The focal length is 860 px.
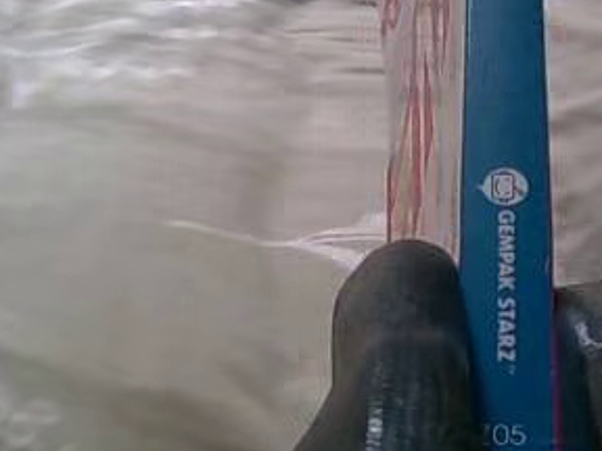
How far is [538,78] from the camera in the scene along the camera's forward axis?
0.316 ft

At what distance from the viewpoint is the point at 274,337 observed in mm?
326

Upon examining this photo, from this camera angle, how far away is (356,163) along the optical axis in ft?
1.290

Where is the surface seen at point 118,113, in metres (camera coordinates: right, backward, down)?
(-0.083, -0.409, -0.051)

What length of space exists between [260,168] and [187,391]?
0.115 m

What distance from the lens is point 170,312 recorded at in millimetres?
333

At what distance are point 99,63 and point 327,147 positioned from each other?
12.3 centimetres

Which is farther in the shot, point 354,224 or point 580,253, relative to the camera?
point 354,224

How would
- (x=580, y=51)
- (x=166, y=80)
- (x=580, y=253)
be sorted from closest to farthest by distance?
(x=580, y=253) < (x=580, y=51) < (x=166, y=80)

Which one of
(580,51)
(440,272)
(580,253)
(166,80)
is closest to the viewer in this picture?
(440,272)

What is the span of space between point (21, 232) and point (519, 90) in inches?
11.70

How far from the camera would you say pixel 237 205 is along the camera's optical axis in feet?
1.215

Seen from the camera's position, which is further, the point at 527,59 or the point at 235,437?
the point at 235,437

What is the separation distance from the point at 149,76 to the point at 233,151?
0.067m

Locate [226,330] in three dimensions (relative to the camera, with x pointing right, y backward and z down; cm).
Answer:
(-2.7, -32.7, 4.0)

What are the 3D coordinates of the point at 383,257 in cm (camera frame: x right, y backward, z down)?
(0.9, -9.2, 0.4)

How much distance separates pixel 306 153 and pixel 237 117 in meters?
0.039

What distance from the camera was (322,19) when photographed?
0.477m

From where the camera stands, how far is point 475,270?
0.082 metres

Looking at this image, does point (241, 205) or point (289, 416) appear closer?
point (289, 416)

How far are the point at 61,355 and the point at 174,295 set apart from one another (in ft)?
0.151

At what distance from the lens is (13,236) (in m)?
0.358

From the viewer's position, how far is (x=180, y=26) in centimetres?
46.0
